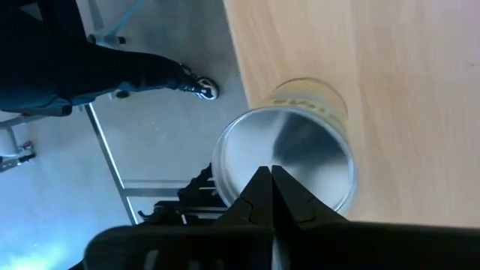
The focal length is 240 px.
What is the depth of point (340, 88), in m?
0.18
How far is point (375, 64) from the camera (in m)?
0.17
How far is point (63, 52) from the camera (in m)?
0.60
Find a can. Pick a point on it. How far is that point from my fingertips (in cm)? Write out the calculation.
Where the fingertips would meet: at (266, 178), depth ≈ 10.9 cm
Can: at (289, 134), depth ≈ 11.4 cm
Ahead = object depth − fingertip depth = 11.4 − 10.9 = 0.5 cm
Right of the fingertips ≈ 1.1 cm
Down from the fingertips ≈ -2.0 cm
Total distance = √(ahead² + right² + down²) = √(0.5² + 1.1² + (-2.0)²) = 2.3 cm
